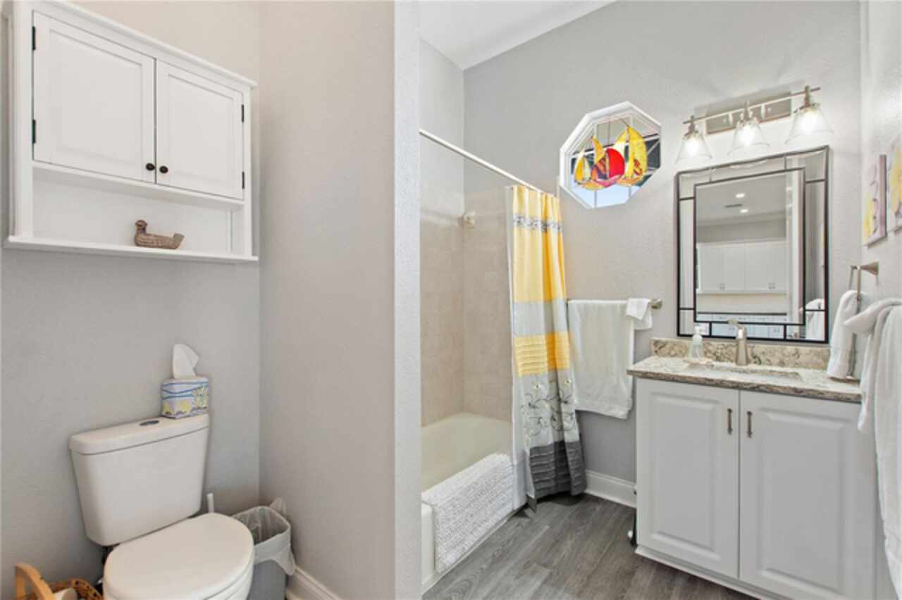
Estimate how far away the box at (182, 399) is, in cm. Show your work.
Opposite edges: (160, 396), (209, 396)
Physical size ~ 19.3 cm
Apparent size = 209 - 160 = 49 px
Focal length ~ 380 px
Distance = focal length * physical size / apparent size = 380 * 19.3 / 49 = 149.7 cm
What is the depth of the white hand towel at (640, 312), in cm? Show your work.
Opposite edges: (639, 298), (639, 330)
Physical size ~ 18.0 cm
Apparent size = 330 - 298 = 32 px
Distance = focal length * physical size / apparent size = 380 * 18.0 / 32 = 213.8 cm
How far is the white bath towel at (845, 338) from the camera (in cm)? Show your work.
Opposite edges: (853, 289), (840, 379)
Physical size ~ 36.4 cm
Apparent size = sqrt((853 - 840)**2 + (379 - 289)**2) = 91 px
Distance = focal length * physical size / apparent size = 380 * 36.4 / 91 = 152.0 cm
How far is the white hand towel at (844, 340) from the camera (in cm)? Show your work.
Opposite edges: (853, 290), (841, 379)
Physical size ~ 36.3 cm
Apparent size = sqrt((853 - 841)**2 + (379 - 290)**2) = 90 px
Distance = focal length * physical size / apparent size = 380 * 36.3 / 90 = 153.3 cm
